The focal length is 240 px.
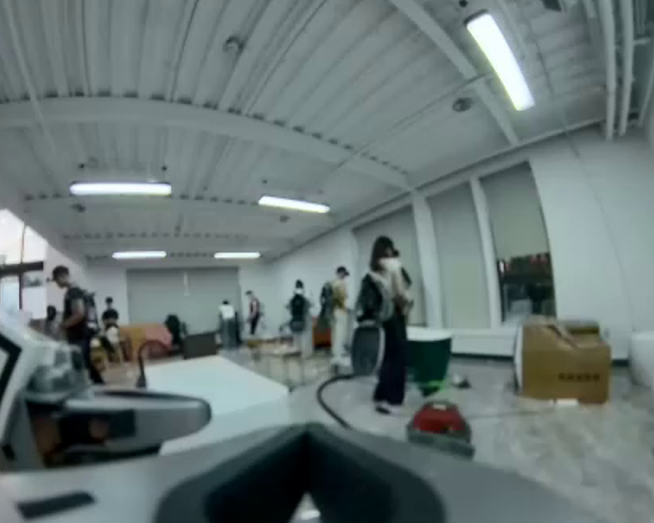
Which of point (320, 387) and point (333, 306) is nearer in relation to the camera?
point (320, 387)

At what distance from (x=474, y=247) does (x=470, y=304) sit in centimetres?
86.1

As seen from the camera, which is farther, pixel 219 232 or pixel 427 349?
pixel 219 232

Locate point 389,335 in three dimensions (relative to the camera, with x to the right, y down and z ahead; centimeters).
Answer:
(54.9, 62.2, 197.9)

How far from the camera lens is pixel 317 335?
5283mm

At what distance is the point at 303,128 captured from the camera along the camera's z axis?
2654 mm

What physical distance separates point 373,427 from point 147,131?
3.566 m

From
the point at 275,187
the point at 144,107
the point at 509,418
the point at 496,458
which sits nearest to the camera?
the point at 496,458

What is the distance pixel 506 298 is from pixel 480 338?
67.1 centimetres

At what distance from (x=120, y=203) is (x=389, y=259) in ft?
12.838

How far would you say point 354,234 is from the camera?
5.406m

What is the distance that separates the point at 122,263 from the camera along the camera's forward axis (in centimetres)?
492.8

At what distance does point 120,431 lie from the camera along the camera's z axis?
93 mm

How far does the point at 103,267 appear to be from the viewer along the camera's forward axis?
4.683 meters

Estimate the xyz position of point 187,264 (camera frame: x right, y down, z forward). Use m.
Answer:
(-3.639, -0.019, 5.738)

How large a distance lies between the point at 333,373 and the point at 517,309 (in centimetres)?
274.7

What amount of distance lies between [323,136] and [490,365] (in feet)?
11.646

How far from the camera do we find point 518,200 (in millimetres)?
2897

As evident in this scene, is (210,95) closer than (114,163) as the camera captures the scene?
Yes

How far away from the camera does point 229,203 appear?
13.230 ft

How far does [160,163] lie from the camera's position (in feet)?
8.659

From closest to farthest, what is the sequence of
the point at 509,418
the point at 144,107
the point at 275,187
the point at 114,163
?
the point at 509,418, the point at 144,107, the point at 114,163, the point at 275,187

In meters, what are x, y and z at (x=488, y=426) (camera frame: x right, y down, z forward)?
(1.215, 1.130, 1.314)
